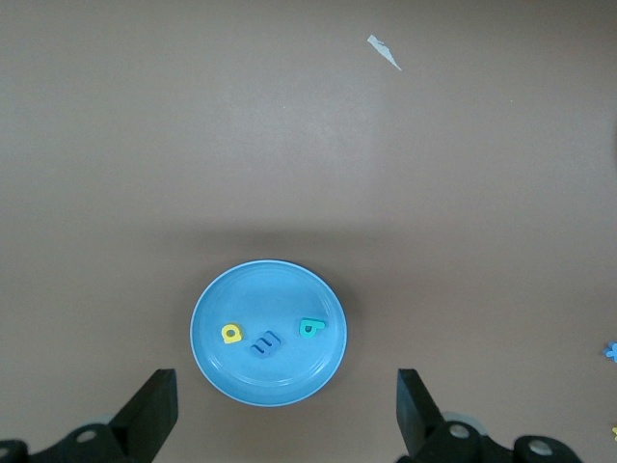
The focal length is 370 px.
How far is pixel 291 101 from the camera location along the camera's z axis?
1.480 ft

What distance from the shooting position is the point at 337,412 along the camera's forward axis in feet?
1.72

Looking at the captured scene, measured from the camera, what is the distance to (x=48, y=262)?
0.47m

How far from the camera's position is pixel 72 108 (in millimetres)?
442

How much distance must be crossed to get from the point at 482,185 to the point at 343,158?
0.18 metres

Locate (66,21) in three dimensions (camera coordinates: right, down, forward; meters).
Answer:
(-0.282, -0.245, 0.425)

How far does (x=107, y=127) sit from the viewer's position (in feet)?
1.47

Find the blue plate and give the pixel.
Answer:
(275, 381)

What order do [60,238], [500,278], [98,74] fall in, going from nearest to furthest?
1. [98,74]
2. [60,238]
3. [500,278]

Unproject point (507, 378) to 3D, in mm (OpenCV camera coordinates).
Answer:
(278, 203, 526)

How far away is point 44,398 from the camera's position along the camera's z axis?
502 millimetres

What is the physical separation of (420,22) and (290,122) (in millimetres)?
194

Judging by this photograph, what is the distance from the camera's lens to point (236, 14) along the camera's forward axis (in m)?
0.43

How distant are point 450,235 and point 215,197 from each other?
1.005ft

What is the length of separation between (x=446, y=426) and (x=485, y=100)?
1.485 feet

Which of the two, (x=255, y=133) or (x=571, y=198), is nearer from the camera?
(x=255, y=133)

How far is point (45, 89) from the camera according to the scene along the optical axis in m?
0.44
